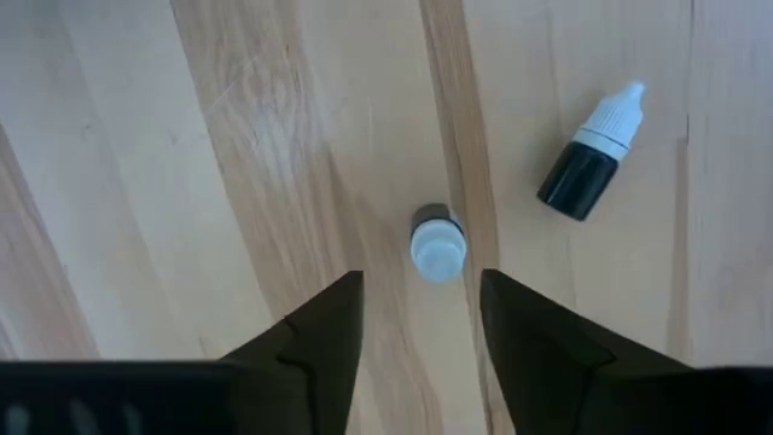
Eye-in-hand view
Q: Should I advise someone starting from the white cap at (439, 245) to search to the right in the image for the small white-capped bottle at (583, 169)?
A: yes
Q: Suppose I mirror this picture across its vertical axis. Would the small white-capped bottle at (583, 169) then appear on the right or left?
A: left
